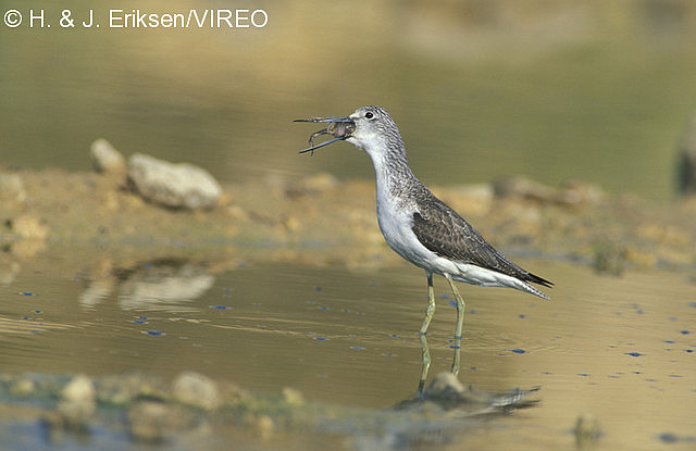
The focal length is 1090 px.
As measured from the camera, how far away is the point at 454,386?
6984 mm

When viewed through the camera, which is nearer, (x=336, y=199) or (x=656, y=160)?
(x=336, y=199)

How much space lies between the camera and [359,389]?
7137 millimetres

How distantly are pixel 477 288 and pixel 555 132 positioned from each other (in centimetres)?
1405

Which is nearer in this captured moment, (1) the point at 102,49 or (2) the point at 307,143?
(2) the point at 307,143

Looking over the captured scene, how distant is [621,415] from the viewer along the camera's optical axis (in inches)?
281

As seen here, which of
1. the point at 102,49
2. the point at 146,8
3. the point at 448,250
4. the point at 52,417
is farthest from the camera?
the point at 146,8

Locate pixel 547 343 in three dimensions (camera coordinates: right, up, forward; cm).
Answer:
(169, -100, 926)

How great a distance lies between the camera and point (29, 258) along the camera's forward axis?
35.9 ft

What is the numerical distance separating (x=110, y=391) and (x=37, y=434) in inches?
26.0

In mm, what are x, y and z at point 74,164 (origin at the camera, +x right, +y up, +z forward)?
(-3855, 858, 15406)

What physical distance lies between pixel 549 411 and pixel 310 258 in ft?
19.3

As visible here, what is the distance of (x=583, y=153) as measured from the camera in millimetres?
22984

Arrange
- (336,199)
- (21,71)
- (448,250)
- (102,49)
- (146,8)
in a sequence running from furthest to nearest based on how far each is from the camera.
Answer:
(146,8) → (102,49) → (21,71) → (336,199) → (448,250)

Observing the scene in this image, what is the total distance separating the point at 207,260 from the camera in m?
12.0

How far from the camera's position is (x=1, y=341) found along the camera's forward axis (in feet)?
24.5

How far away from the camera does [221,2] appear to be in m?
45.0

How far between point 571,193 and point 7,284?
30.3 feet

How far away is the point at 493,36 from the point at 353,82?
19.4m

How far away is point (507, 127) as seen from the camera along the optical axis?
24.8 meters

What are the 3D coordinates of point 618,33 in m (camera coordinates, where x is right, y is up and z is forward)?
(12.59, 8.97, 50.94)

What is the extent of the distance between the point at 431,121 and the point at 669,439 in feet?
57.6
